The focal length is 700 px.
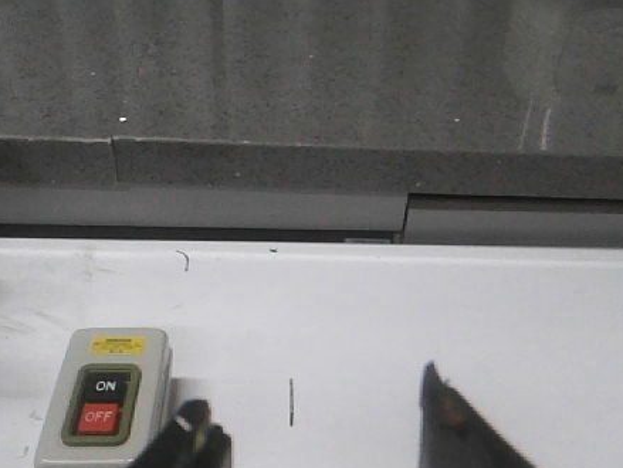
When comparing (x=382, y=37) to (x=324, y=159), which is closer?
(x=324, y=159)

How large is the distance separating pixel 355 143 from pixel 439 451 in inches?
16.81

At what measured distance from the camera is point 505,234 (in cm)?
58.0

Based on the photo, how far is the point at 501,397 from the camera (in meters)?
0.449

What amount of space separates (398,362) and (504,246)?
17.3 cm

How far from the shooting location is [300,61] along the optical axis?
0.626 meters

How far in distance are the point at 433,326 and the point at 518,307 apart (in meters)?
0.071

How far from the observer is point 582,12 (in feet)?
2.529

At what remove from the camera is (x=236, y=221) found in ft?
1.854

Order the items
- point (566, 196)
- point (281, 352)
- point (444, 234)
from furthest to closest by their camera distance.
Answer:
point (444, 234)
point (566, 196)
point (281, 352)

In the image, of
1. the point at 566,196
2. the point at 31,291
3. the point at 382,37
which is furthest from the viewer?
the point at 382,37

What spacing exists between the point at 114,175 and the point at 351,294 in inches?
7.71

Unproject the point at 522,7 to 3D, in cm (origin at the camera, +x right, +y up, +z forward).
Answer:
(23.0, 24.6, 77.4)

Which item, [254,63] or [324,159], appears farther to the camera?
[254,63]

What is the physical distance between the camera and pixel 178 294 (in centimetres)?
51.1

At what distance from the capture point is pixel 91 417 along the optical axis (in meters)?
0.355

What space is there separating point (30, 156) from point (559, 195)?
0.393m

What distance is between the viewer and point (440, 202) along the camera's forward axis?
0.560 m

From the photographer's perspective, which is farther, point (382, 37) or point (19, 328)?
point (382, 37)

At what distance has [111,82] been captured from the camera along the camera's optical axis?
0.571 m

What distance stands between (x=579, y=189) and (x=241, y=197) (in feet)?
0.850

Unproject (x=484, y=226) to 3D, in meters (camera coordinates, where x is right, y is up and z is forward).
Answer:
(0.142, 0.006, 0.574)

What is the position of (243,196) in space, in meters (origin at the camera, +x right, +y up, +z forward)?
(-0.054, 0.030, 0.550)
